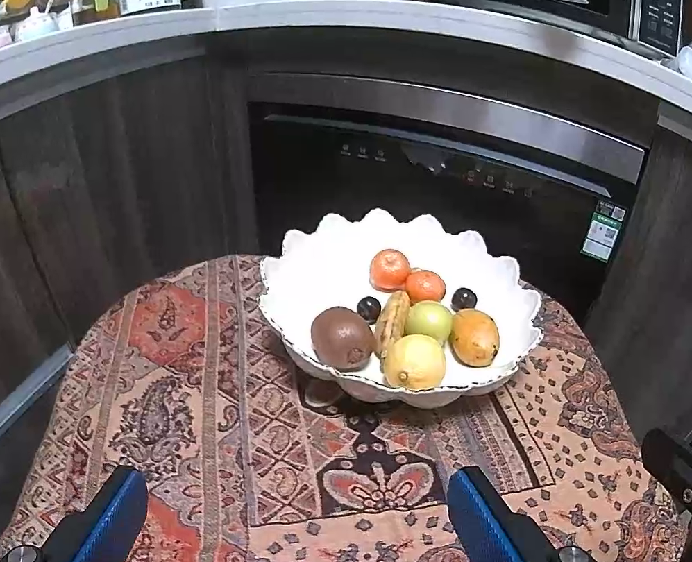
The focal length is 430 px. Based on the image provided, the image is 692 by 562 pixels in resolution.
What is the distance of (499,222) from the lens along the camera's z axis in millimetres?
593

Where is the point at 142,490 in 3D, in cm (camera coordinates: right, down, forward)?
(-5.6, 5.6, 9.7)

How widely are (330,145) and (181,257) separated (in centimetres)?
30.4

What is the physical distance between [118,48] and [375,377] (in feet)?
1.66

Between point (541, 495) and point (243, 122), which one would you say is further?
point (243, 122)

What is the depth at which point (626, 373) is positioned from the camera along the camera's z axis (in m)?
0.60

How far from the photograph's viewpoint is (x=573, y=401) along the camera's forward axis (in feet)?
1.26

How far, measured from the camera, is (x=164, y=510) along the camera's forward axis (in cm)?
27.0

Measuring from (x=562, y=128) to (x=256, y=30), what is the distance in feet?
1.50

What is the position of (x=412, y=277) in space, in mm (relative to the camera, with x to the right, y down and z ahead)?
(75, -5, 477)

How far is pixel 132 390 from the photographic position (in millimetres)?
369

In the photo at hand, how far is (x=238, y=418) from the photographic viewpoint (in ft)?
1.16

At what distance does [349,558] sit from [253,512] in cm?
8.1

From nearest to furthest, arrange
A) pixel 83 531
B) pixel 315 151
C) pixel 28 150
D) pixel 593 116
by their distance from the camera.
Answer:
pixel 83 531 → pixel 28 150 → pixel 593 116 → pixel 315 151

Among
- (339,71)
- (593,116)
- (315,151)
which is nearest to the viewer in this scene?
(593,116)

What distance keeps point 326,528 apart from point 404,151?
19.69 inches

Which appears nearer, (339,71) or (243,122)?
(339,71)

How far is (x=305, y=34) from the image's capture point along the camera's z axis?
0.55 m

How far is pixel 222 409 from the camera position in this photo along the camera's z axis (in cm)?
36.1

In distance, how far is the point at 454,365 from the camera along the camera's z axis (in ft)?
1.35

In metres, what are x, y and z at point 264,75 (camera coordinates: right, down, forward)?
(-0.117, -0.329, 0.613)

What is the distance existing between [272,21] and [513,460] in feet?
2.02

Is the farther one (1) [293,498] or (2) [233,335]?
(2) [233,335]
